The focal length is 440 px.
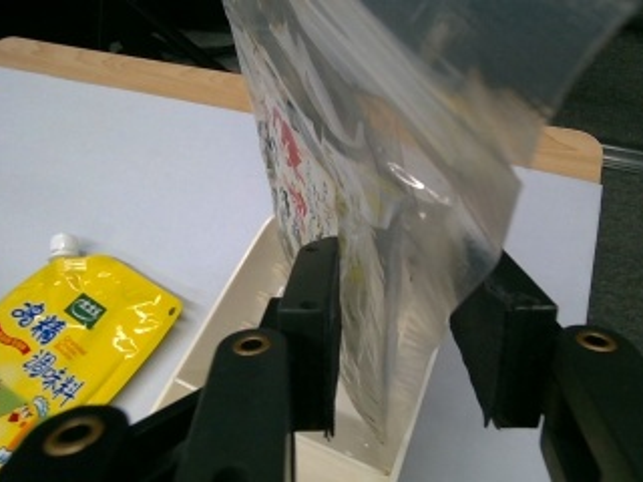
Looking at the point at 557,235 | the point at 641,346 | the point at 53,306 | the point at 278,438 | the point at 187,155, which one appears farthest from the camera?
the point at 641,346

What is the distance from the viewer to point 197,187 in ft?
1.376

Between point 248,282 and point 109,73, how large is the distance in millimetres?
403

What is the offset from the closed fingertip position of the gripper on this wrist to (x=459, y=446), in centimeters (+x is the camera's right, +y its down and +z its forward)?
(6.8, 12.3, 15.5)

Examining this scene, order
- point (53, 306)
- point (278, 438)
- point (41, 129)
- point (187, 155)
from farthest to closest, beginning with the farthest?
point (41, 129), point (187, 155), point (53, 306), point (278, 438)

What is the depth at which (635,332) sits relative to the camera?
0.892 metres

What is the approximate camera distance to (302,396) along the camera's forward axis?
0.259 feet

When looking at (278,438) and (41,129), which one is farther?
(41,129)

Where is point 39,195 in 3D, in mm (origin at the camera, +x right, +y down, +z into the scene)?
(-272, -44, 446)

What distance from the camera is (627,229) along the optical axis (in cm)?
102.5

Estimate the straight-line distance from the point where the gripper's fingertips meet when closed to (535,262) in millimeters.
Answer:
257

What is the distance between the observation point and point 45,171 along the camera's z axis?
0.464 m

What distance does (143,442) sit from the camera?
0.063 metres

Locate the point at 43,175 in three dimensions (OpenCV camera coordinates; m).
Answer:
(-0.278, -0.066, 0.462)

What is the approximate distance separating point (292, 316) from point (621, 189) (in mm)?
1300

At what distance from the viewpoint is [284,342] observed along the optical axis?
7.0 centimetres

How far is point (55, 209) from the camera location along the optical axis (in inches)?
17.03

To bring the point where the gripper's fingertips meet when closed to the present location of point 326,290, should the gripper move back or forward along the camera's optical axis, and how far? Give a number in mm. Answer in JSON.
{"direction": "back", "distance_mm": 29}

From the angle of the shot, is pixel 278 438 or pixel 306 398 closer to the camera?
pixel 278 438

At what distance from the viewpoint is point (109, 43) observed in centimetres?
150.5

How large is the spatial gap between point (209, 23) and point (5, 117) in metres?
1.391

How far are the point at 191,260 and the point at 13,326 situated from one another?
0.140 meters

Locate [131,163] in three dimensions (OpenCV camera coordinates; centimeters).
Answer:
(-18.8, -7.7, 45.2)

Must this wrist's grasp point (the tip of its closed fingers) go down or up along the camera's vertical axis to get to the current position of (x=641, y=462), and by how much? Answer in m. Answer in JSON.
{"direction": "down", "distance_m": 0.018}

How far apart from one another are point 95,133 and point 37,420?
0.982 feet

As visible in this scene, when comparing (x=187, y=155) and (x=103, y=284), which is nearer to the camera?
(x=103, y=284)

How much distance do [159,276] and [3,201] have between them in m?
0.204
